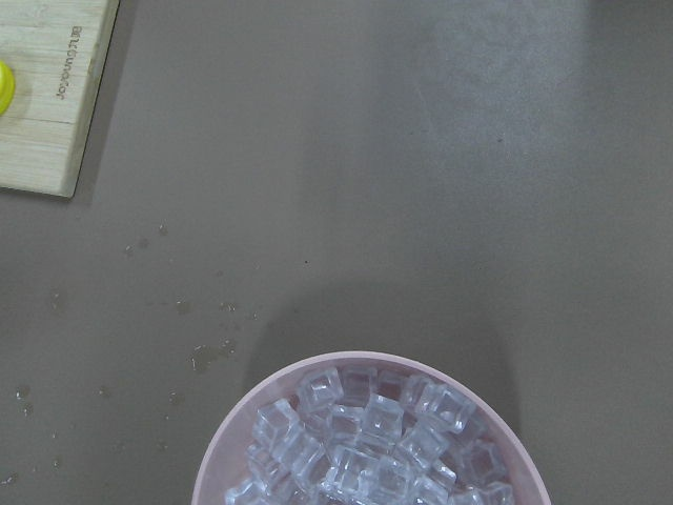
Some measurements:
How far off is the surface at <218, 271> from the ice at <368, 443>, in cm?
18.6 centimetres
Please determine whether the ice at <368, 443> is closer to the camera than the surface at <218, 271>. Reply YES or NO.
YES
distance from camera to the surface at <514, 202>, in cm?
35.7 centimetres
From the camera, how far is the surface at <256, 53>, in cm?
42.1 centimetres
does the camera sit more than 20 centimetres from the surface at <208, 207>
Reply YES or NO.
YES
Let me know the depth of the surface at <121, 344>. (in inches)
16.3 inches
